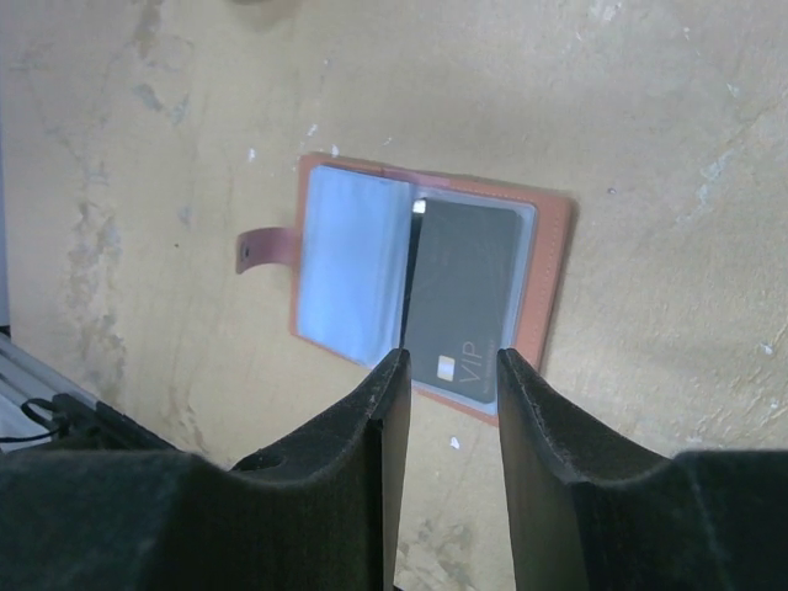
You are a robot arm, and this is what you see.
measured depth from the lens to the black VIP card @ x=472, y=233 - 23.5 centimetres
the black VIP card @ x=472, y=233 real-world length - 8.6 centimetres
